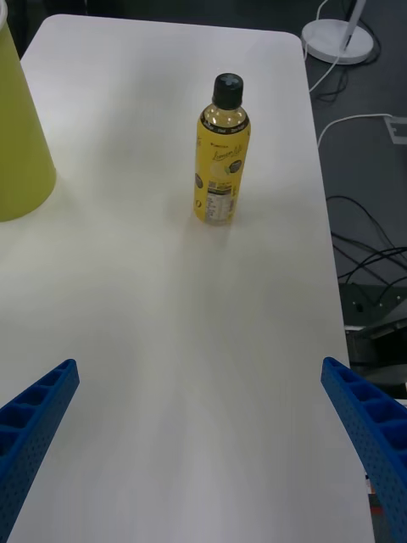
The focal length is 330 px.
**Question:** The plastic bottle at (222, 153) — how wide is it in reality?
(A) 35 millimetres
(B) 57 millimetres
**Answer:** (B)

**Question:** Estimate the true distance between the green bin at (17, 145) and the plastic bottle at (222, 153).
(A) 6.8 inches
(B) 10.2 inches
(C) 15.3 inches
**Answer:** (B)

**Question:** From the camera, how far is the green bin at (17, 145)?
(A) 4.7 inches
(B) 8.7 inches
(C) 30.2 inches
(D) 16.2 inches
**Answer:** (D)

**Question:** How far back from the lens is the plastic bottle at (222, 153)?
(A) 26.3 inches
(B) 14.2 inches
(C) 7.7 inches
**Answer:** (B)

